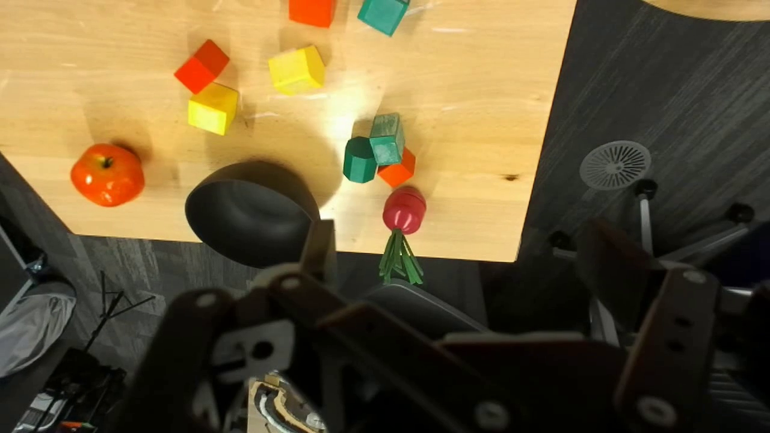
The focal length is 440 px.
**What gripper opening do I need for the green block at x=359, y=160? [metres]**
0.034 m.

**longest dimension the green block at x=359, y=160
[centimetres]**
5.2 cm.

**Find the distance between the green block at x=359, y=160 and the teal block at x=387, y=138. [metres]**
0.047 m.

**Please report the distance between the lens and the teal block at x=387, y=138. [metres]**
0.450 m.

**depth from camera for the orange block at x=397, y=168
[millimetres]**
491 mm.

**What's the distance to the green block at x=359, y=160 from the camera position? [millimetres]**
481 mm.

